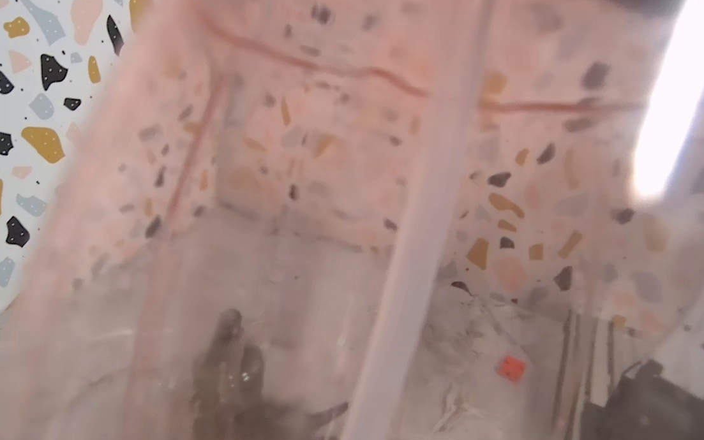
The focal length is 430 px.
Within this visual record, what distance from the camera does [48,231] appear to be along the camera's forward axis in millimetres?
461

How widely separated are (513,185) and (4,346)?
1.989ft

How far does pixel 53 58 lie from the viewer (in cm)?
59.3

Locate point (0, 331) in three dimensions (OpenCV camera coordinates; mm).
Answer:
(-453, 133, 502)

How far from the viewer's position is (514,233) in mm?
580

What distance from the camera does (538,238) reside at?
1.870 ft

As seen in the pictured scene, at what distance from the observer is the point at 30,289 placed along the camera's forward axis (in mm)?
428

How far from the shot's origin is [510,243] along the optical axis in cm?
58.1

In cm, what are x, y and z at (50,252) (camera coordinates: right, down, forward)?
(-33.3, 3.4, 44.5)

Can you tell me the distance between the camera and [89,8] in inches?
24.92

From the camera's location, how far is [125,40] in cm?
69.2

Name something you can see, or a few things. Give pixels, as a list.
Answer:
- pink bottle (310, 179)
